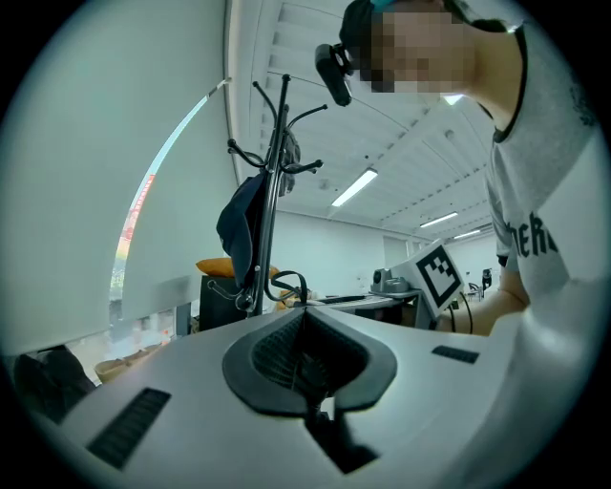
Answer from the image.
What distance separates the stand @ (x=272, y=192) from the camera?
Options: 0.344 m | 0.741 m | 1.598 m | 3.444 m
0.344 m
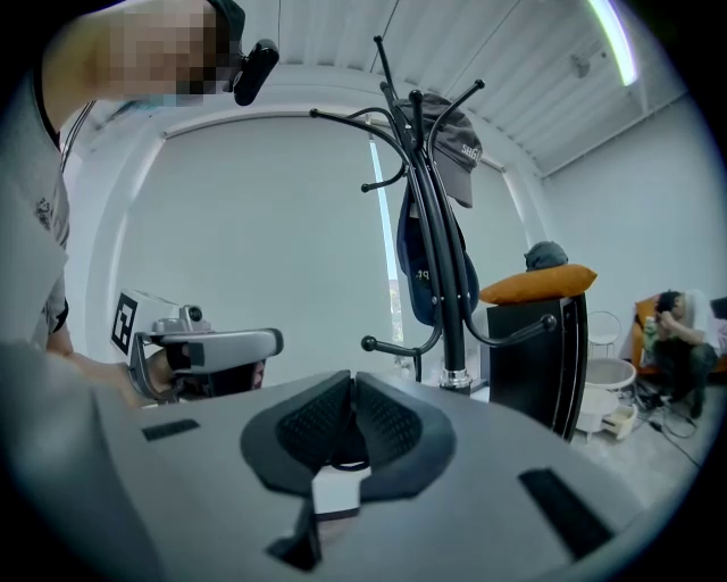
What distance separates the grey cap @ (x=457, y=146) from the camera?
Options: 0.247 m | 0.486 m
0.247 m
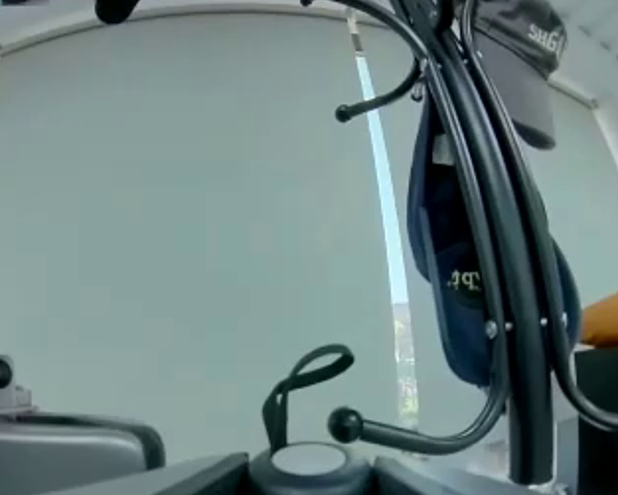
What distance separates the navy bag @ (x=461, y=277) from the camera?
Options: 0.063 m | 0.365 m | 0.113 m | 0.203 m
0.203 m
